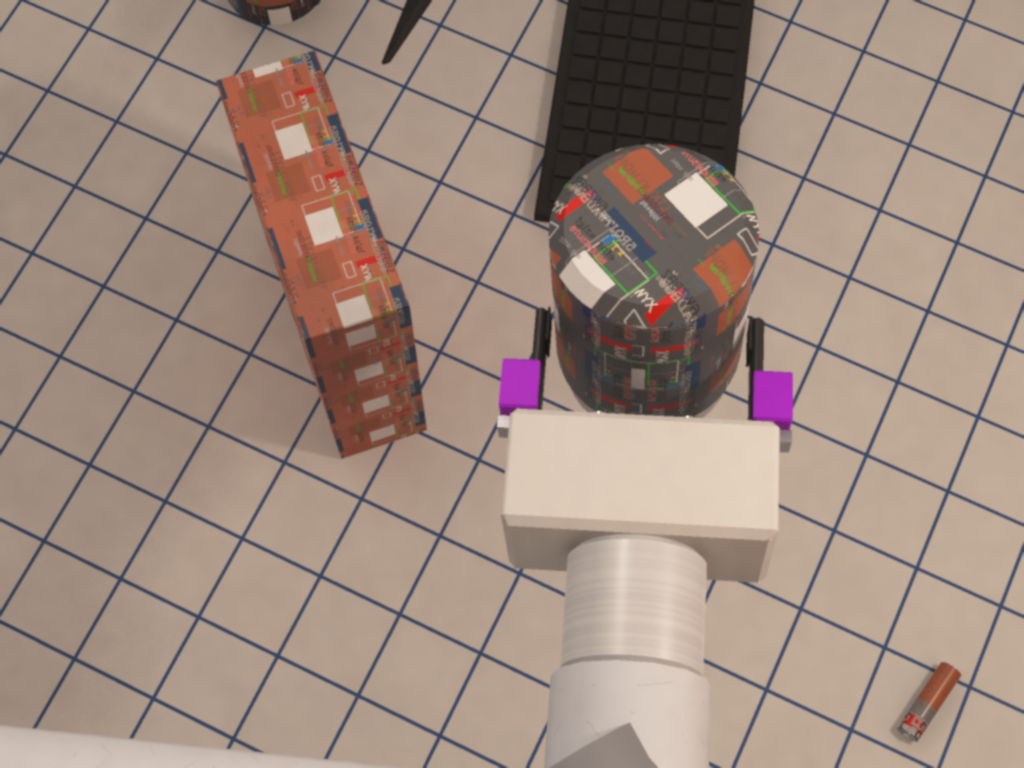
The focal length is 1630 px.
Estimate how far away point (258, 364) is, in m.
1.06
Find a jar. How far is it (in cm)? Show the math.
Pixel: (651, 281)
Edges: (551, 274), (751, 285)
Apparent span = sqrt((751 - 551)^2 + (285 - 274)^2) = 200 px
Real span ≈ 7.6 cm
Depth = focal length * real span / apparent span = 1630 * 7.6 / 200 = 61.9 cm
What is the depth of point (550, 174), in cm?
109.6
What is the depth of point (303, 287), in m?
0.86
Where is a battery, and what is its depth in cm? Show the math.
Pixel: (929, 701)
Edges: (905, 737), (952, 666)
Apparent span = sqrt((952 - 905)^2 + (737 - 666)^2) = 85 px
Real span ≈ 5.2 cm
Depth = focal length * real span / apparent span = 1630 * 5.2 / 85 = 99.7 cm
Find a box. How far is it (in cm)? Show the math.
Pixel: (328, 251)
Edges: (277, 270), (382, 234)
Apparent span = sqrt((382 - 277)^2 + (270 - 234)^2) = 111 px
Real span ≈ 5.9 cm
Depth = focal length * real span / apparent span = 1630 * 5.9 / 111 = 86.6 cm
